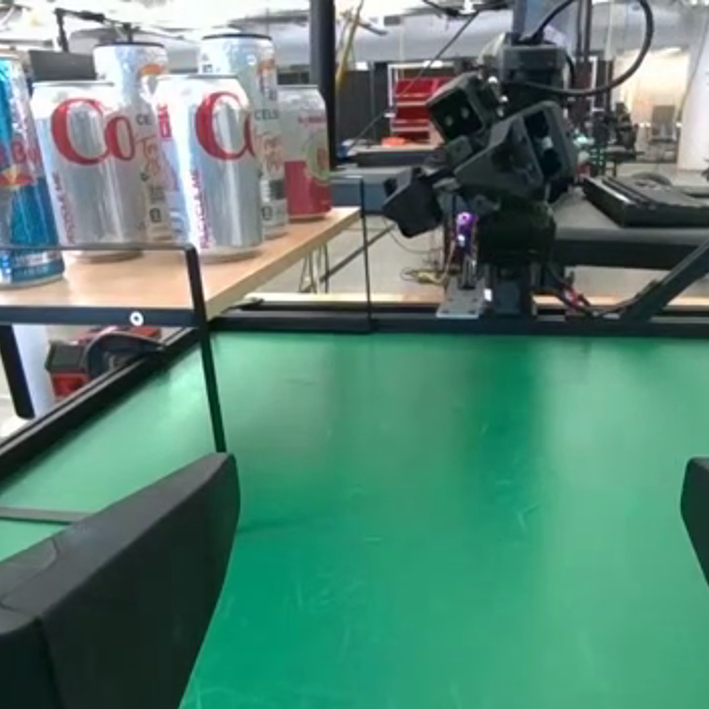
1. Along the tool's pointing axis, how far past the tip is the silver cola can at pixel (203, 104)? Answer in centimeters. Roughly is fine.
The silver cola can at pixel (203, 104): 36 centimeters.
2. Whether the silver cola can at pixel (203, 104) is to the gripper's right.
Nope
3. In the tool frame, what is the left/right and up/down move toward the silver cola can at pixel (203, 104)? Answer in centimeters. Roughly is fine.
It's 14 centimeters to the left and 7 centimeters up in the gripper's frame.
